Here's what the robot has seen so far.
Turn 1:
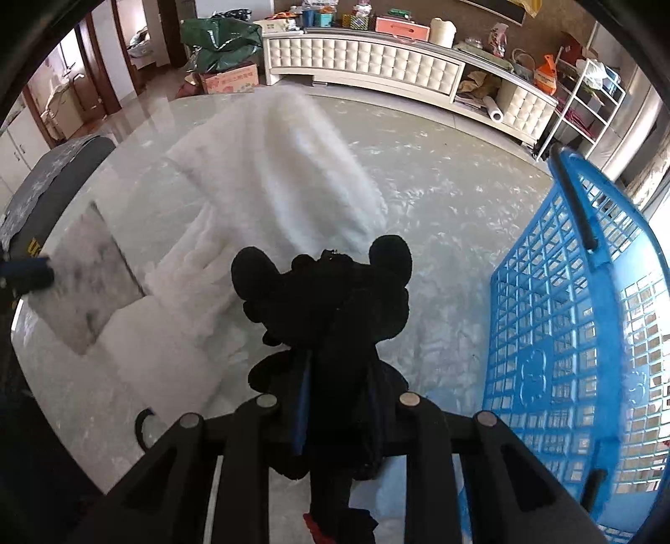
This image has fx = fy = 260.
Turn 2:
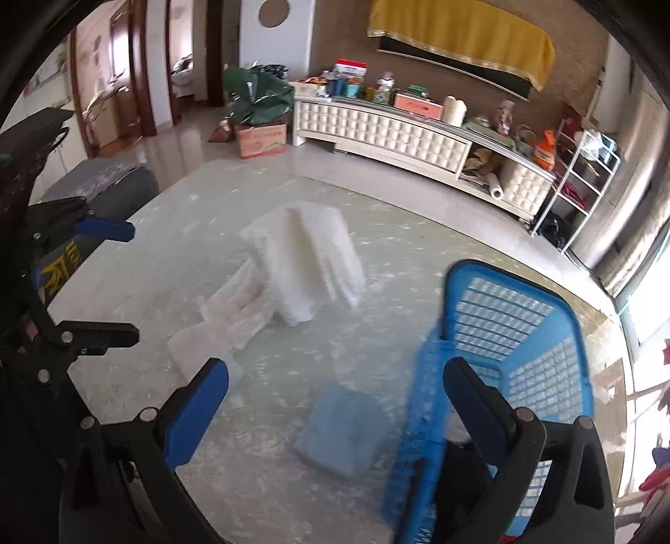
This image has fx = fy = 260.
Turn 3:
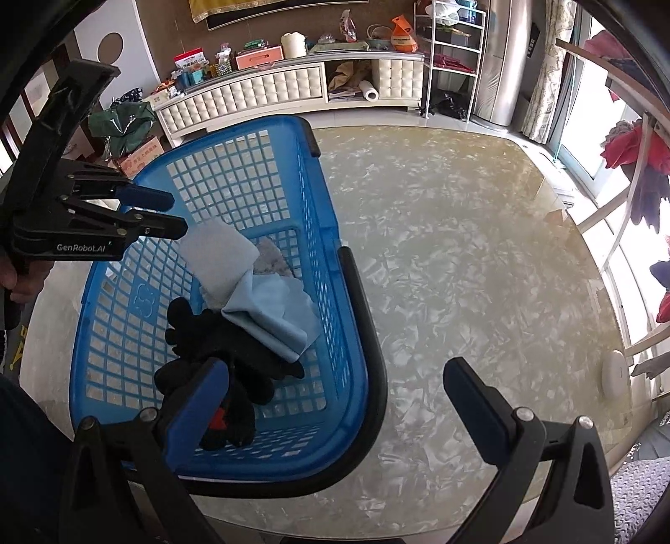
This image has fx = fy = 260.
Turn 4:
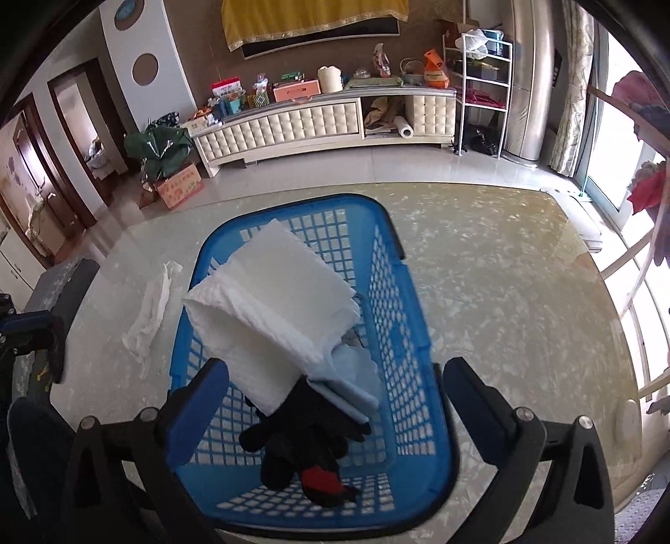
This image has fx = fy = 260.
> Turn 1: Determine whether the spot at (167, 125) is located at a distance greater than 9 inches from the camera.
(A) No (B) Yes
B
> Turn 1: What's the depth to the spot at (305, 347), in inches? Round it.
4 inches.
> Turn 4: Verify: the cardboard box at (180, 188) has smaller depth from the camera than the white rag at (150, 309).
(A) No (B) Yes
A
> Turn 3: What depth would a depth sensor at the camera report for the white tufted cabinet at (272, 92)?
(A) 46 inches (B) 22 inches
A
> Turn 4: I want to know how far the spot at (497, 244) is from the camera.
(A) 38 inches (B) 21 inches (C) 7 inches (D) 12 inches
D
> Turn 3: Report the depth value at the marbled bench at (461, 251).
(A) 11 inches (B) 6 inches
A
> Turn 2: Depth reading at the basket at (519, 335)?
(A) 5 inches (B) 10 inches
B
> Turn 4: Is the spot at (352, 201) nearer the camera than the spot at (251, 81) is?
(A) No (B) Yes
B
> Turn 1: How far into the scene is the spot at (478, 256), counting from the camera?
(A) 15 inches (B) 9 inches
B
